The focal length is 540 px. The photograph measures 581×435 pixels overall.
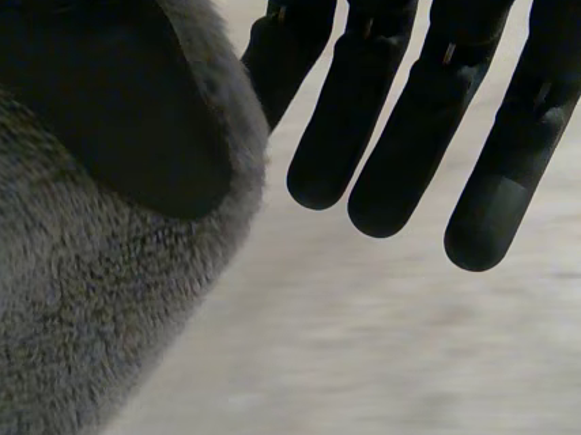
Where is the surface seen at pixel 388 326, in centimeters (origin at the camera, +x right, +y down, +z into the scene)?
(8.2, 9.2, 44.1)

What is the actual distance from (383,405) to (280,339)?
0.330 feet

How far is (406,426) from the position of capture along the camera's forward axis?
1.380ft

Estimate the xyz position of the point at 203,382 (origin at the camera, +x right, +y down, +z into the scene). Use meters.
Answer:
(-0.074, 0.141, 0.450)

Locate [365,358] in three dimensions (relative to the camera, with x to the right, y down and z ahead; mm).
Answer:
(62, 117, 437)

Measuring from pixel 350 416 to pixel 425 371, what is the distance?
7.2cm

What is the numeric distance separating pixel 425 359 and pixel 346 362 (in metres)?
0.07

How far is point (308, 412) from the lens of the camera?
1.421 ft

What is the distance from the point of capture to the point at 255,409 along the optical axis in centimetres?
43.9

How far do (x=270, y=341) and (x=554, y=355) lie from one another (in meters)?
0.23

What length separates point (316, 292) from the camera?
1.493 ft

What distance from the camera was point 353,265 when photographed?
456 mm

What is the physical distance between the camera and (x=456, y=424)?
0.42 m

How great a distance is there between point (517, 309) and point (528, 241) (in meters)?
0.06

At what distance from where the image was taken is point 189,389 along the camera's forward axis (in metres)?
0.45

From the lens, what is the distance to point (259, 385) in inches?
17.47

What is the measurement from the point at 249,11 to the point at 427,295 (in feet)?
1.14

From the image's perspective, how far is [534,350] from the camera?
423mm
